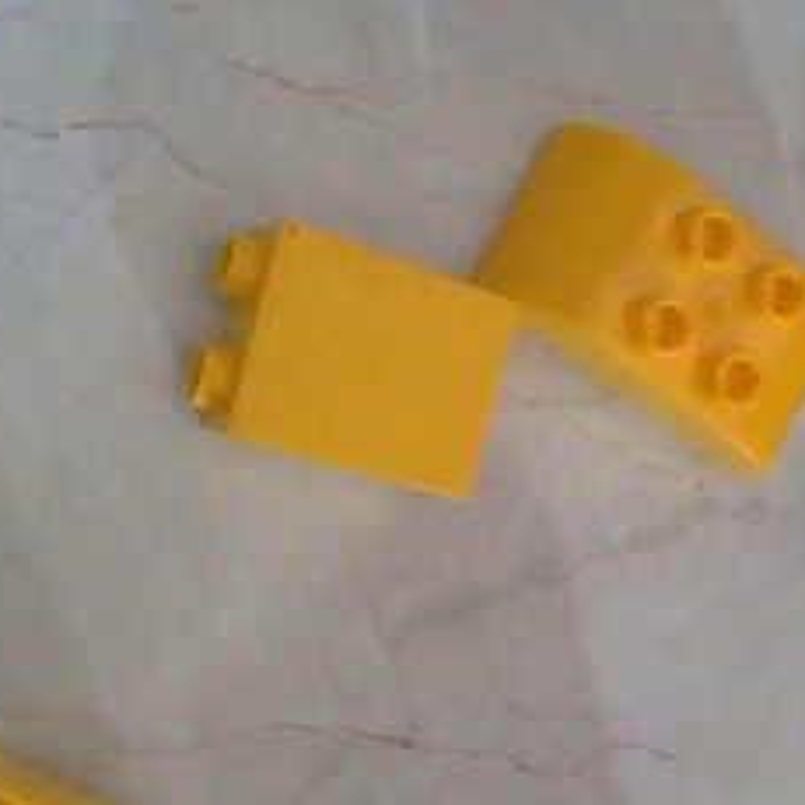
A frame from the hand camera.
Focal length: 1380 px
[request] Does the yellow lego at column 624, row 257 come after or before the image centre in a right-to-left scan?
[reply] Before
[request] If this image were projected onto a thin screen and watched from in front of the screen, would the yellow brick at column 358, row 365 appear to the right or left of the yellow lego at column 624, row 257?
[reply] Left
